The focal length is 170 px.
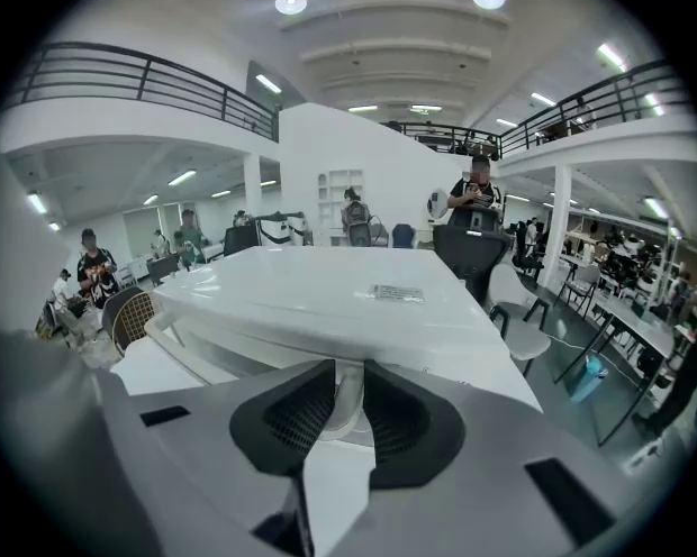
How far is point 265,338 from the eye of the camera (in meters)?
0.119

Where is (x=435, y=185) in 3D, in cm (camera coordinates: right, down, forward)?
(174.7, -186.3, 294.7)

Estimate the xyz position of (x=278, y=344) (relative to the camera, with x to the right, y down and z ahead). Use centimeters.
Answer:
(-5.3, 4.9, 11.7)

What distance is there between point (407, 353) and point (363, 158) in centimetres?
374.5

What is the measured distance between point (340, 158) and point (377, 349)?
3799 mm

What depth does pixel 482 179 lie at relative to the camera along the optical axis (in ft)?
3.535

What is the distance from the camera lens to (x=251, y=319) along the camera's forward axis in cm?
12.1

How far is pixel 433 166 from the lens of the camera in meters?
2.845

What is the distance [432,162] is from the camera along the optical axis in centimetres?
282.4

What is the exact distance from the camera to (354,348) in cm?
10.1

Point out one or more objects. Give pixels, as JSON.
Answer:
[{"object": "white handle", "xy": [349, 379]}]

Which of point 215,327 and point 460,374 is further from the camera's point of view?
point 215,327

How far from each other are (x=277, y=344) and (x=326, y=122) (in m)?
4.176

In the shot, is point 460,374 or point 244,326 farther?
point 244,326

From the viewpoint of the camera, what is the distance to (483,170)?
41.07 inches

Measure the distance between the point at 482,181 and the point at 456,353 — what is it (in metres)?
1.688

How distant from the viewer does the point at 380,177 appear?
120.14 inches
